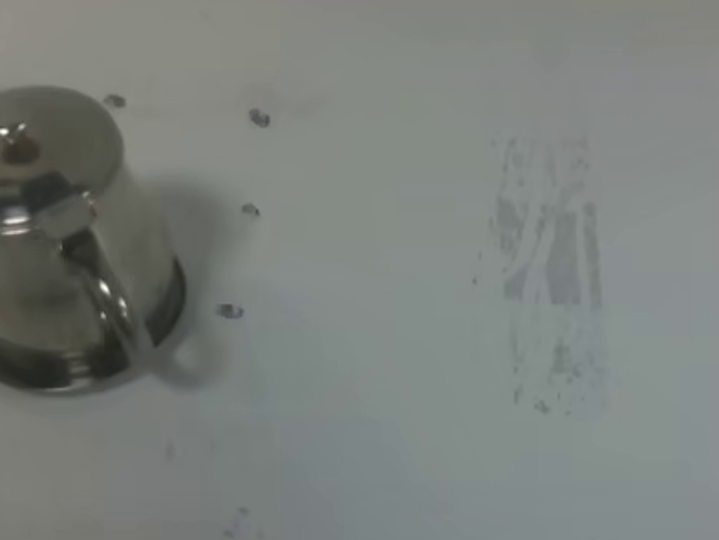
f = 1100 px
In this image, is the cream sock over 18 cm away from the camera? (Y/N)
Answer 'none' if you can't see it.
none
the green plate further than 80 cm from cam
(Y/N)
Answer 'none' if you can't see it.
none
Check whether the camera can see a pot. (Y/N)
Y
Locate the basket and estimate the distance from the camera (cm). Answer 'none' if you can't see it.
none
